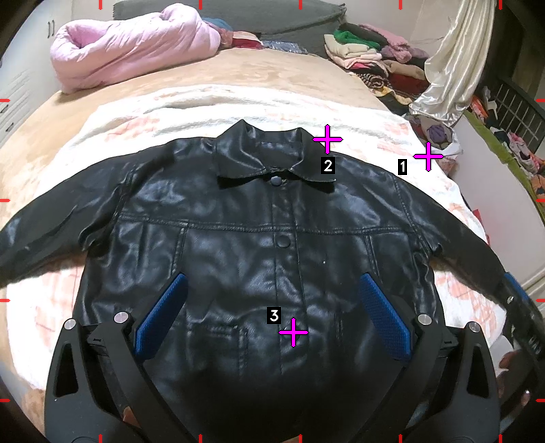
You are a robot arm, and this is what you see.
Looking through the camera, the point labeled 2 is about 42 centimeters away.
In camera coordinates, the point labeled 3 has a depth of 17 centimeters.
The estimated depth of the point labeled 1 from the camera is 51 centimeters.
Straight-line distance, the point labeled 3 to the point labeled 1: 66 centimeters.
